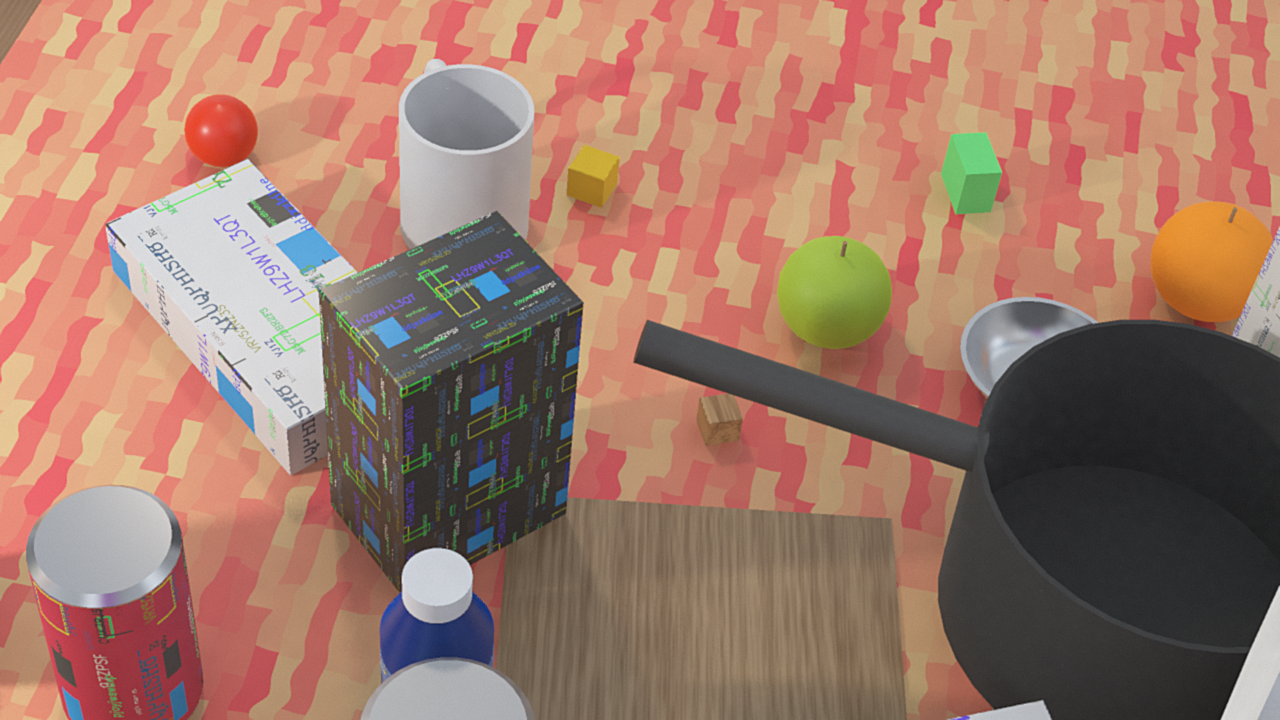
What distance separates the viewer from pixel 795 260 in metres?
1.127

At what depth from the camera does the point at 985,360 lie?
114.6 centimetres

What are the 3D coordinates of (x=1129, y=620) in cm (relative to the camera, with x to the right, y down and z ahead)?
(25.0, 13.3, 103.7)

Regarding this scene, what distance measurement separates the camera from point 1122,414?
1.074 meters

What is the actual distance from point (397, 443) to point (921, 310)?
377 millimetres

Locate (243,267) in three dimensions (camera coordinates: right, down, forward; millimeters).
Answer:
(-216, -50, 1105)

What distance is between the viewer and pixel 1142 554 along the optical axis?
3.499 ft

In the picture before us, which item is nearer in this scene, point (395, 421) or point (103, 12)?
point (395, 421)

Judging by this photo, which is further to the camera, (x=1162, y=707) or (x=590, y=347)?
(x=590, y=347)

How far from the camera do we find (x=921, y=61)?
1328 millimetres

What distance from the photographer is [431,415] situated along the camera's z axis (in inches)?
36.26

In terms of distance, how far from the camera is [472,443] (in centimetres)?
95.7

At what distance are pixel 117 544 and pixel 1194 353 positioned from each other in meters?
0.538

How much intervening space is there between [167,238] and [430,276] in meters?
0.241

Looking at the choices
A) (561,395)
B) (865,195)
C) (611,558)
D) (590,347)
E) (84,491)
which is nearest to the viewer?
(84,491)

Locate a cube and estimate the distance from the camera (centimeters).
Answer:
(592, 176), 119.8 centimeters

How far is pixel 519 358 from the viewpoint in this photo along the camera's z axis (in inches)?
36.81

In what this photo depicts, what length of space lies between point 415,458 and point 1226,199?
588 millimetres
